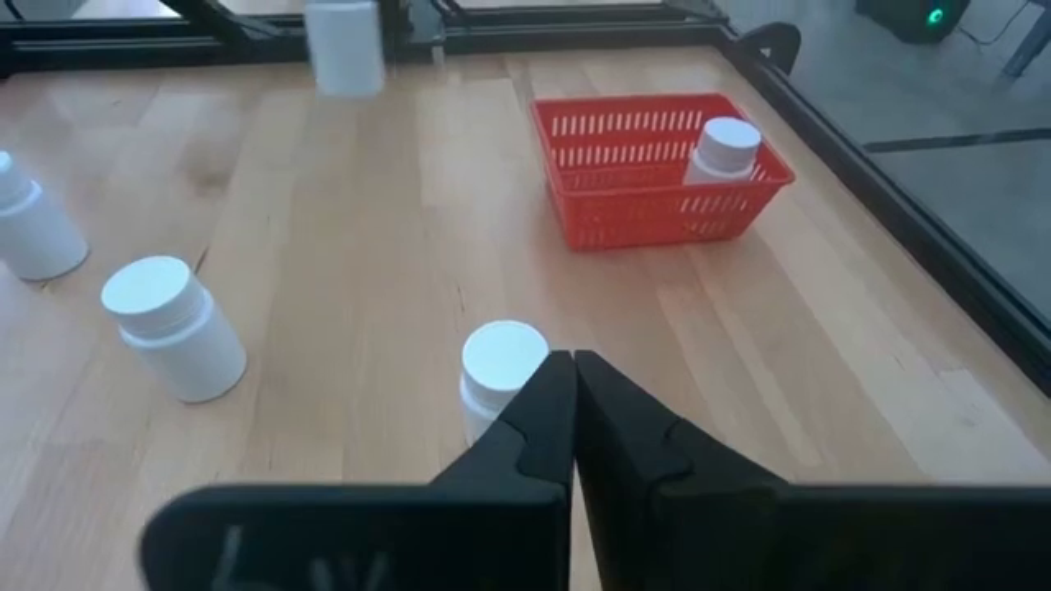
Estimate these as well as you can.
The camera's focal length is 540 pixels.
- closer to camera: the red basket or the small white cylindrical bottle at (176,329)?
- Checking the red basket against the small white cylindrical bottle at (176,329), the one with less depth is the small white cylindrical bottle.
- what length is the small white cylindrical bottle at (176,329)
Roughly is fine.
- The true length of the small white cylindrical bottle at (176,329), not its pixel size, is 8 cm.
